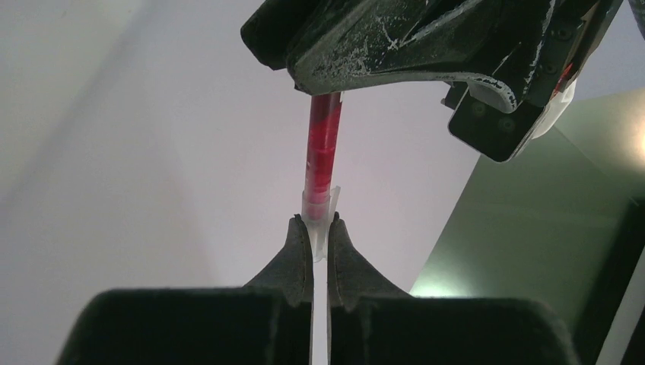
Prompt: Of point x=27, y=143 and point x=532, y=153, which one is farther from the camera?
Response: Point x=532, y=153

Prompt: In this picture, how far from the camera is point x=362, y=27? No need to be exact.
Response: 0.07 m

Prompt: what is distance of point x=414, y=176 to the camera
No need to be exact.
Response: 0.90 m

